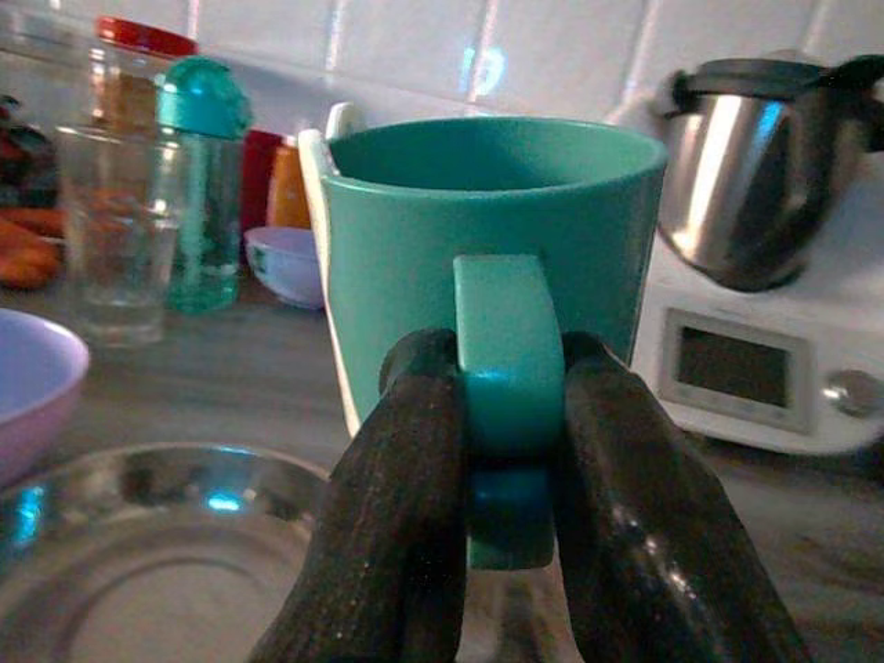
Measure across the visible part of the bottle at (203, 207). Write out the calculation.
Physical size ~ 21.3 cm
Edges: (203, 58), (203, 311)
Size in pixels = 311 - 58 = 253 px
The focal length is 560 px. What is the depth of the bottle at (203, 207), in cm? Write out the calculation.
Distance from the camera = focal length * physical size / size in pixels = 560 * 21.3 / 253 = 47.1 cm
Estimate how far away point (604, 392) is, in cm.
7.0
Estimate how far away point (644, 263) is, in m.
0.126
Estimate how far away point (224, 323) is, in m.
0.495
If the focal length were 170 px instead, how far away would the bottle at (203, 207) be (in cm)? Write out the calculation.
Distance from the camera = focal length * physical size / size in pixels = 170 * 21.3 / 253 = 14.3 cm
